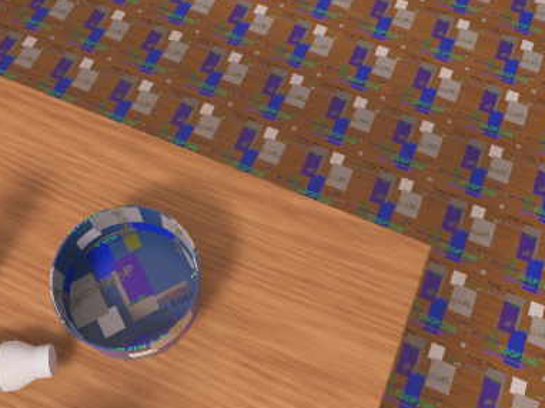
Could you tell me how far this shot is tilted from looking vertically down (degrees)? 23 degrees
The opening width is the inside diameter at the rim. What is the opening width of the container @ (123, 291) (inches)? 5.3 in
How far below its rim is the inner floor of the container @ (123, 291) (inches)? 2.3 in
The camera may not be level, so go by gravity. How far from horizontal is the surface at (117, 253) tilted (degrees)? 0 degrees
